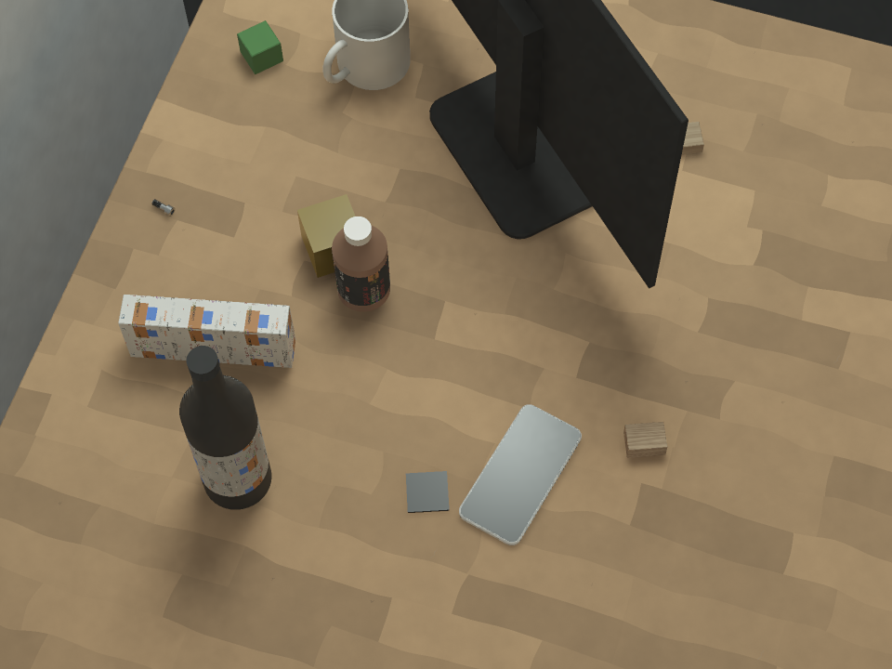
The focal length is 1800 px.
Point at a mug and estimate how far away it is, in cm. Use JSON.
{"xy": [370, 55], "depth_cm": 215.1}
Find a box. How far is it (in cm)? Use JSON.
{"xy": [208, 326], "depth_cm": 197.8}
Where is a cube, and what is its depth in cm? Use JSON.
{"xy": [260, 47], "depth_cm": 219.8}
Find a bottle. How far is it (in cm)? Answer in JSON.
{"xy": [361, 265], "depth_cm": 199.0}
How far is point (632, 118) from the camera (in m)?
1.807
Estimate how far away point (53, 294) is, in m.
2.511
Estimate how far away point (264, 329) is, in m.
1.976
